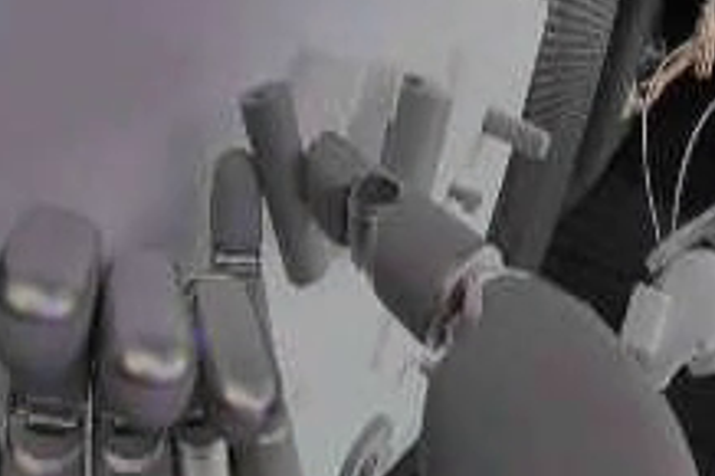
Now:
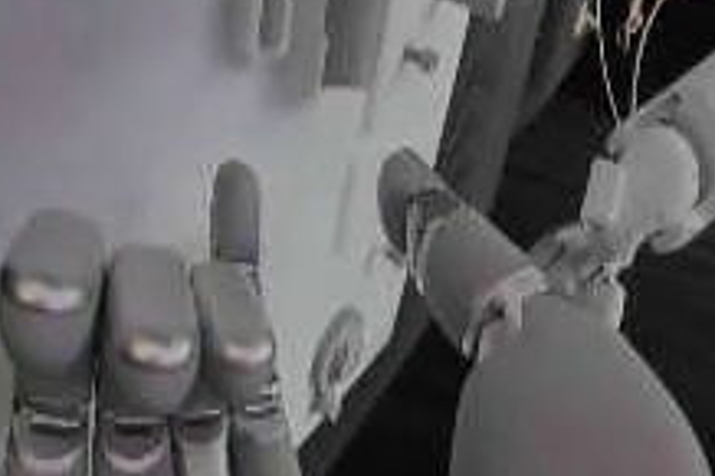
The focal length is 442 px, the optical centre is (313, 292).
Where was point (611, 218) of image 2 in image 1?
[652, 349]
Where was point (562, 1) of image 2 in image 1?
[611, 90]
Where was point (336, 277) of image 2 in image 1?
[370, 388]
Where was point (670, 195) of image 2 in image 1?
[710, 320]
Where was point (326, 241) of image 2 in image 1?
[361, 364]
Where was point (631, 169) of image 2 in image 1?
[672, 293]
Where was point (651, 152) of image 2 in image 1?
[692, 276]
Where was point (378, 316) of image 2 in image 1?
[406, 421]
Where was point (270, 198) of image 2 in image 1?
[310, 337]
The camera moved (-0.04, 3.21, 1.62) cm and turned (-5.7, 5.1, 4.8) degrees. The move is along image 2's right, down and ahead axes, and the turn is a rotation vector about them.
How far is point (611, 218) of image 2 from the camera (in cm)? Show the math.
In image 1: (652, 349)
Lens distortion: too large to triangulate
Estimated depth ≈ 29.9 cm
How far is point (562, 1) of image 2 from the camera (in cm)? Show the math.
In image 1: (611, 90)
Lens distortion: too large to triangulate
Estimated depth ≈ 117.6 cm
